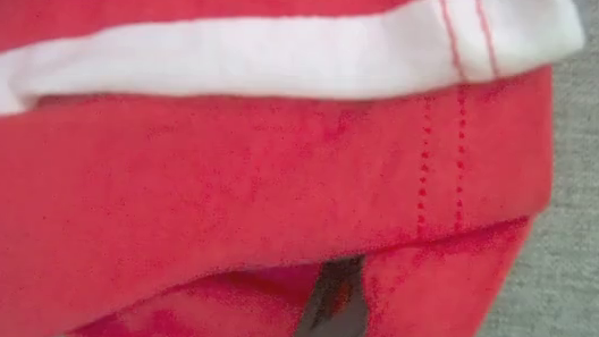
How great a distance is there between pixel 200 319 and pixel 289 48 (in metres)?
0.053

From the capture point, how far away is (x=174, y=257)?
10.4 centimetres

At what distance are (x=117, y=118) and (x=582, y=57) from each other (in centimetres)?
8.6

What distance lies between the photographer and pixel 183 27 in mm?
110

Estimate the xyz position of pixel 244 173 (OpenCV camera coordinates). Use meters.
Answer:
(-0.010, 0.001, 0.102)

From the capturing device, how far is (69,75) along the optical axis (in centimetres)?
11.5

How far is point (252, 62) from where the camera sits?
4.07 inches

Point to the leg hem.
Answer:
[488,161]

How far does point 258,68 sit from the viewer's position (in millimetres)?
103

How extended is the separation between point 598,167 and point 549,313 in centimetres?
2.7

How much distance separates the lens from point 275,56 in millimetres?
102

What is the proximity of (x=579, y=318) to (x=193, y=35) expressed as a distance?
8.7 cm

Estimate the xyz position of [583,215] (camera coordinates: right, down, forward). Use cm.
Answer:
(5.0, 0.8, 9.4)

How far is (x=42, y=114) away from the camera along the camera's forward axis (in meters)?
0.116

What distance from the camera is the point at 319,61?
0.321ft
